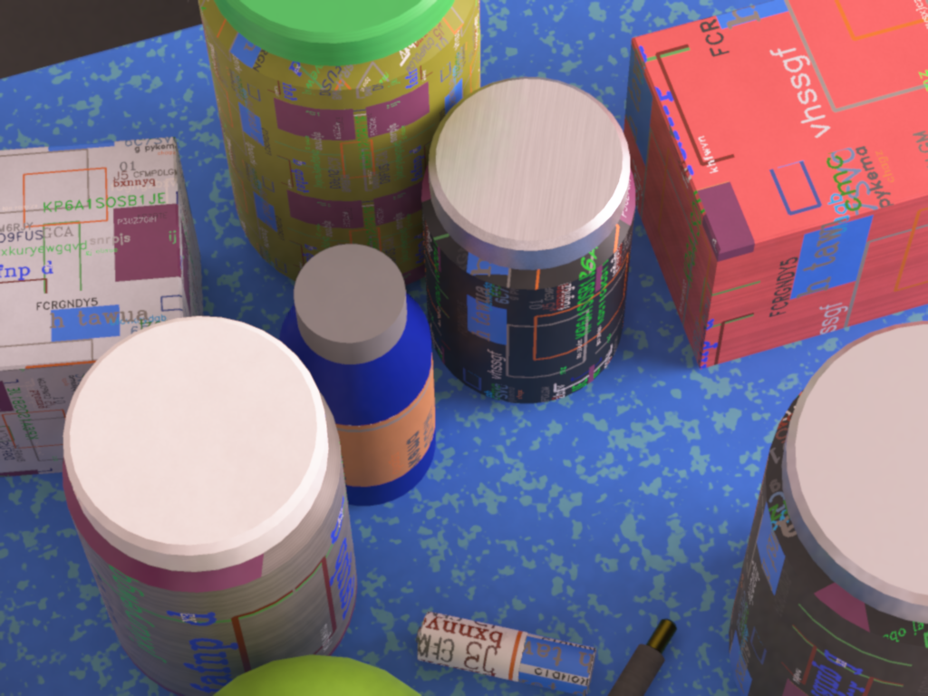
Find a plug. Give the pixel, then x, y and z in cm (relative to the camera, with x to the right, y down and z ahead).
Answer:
[644, 662], at (5.2, 9.0, 74.2)

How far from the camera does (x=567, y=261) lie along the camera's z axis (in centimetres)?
71.0

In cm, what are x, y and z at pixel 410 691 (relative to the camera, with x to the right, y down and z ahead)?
(-1.4, 9.1, 68.9)

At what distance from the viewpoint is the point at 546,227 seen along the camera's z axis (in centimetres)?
70.1

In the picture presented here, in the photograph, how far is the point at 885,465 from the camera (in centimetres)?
62.6

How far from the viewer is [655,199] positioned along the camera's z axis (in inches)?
30.97

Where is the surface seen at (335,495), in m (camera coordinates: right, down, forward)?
(-0.033, 0.038, 0.673)

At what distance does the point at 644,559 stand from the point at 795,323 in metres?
0.086

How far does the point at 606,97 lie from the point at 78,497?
26.1cm

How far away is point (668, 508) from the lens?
0.772m

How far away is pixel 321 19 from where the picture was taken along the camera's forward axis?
2.227ft

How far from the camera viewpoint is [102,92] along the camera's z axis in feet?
2.754

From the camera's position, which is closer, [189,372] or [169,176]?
[189,372]

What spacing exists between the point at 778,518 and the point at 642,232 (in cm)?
19.3

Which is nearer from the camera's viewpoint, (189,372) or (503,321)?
(189,372)

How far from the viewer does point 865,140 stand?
0.740m

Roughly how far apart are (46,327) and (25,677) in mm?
106

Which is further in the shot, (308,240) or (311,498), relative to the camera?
(308,240)
